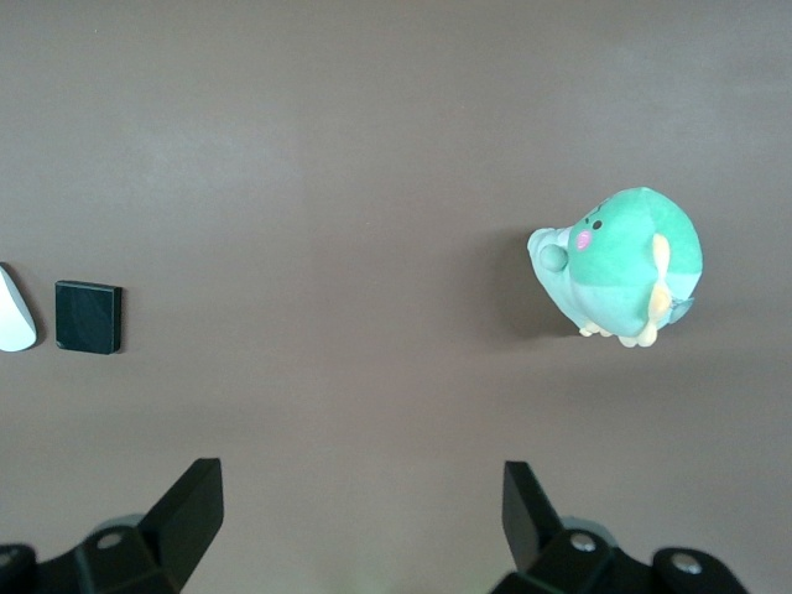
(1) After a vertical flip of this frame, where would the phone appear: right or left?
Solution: left
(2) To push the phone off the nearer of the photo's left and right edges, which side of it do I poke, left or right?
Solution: right
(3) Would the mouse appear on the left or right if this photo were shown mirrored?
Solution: right
